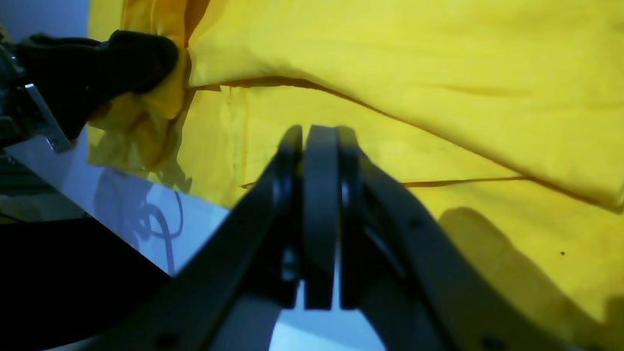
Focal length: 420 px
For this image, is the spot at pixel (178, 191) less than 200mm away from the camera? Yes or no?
No
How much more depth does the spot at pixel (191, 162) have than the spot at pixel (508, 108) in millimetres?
171mm
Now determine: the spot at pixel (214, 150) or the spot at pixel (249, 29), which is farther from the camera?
The spot at pixel (214, 150)
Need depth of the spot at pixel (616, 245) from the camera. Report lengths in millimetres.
152mm
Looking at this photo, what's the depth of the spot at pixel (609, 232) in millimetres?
154mm
